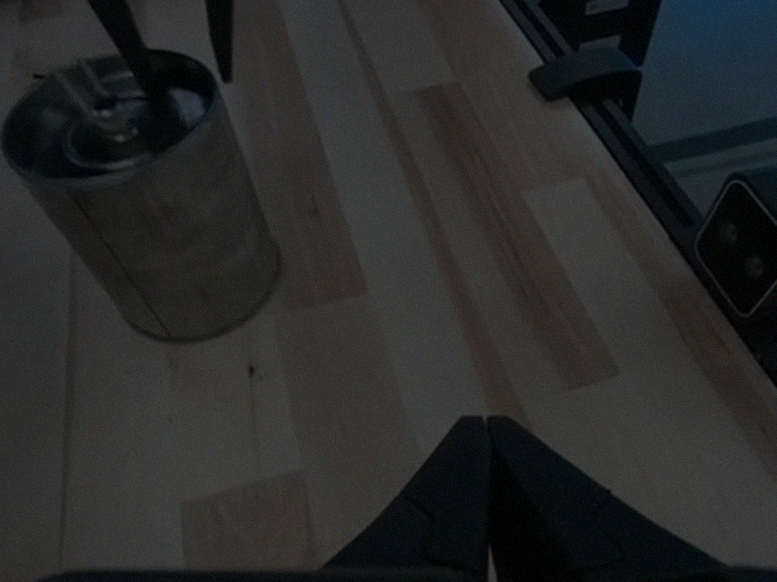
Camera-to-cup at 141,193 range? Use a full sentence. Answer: The cup at 141,193 appears at a camera distance of 8.4 inches.
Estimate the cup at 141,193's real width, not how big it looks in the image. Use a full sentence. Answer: The cup at 141,193 has a width of 2.9 inches.
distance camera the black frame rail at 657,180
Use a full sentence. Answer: From the viewpoint of this photo, the black frame rail at 657,180 is 12.7 inches away.
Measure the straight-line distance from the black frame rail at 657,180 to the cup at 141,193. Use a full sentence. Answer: The cup at 141,193 lies at a distance from the black frame rail at 657,180 of about 9.7 inches.
